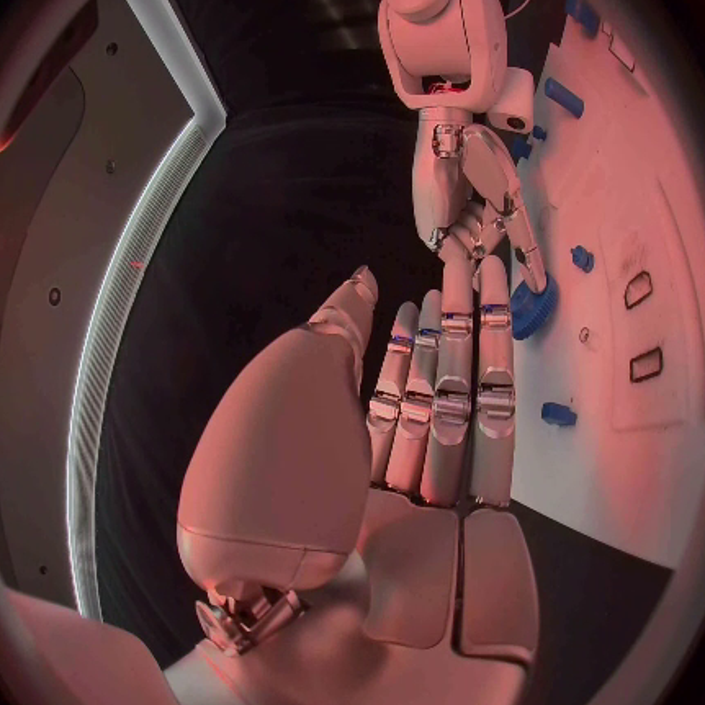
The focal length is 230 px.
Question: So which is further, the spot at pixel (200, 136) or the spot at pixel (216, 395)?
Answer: The spot at pixel (200, 136).

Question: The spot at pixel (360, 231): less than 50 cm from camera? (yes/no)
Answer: No.

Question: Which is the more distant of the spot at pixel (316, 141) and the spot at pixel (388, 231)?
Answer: The spot at pixel (316, 141).

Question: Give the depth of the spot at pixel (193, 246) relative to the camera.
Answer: 75.4 cm.

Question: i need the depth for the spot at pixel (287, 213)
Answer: 70.0 cm.

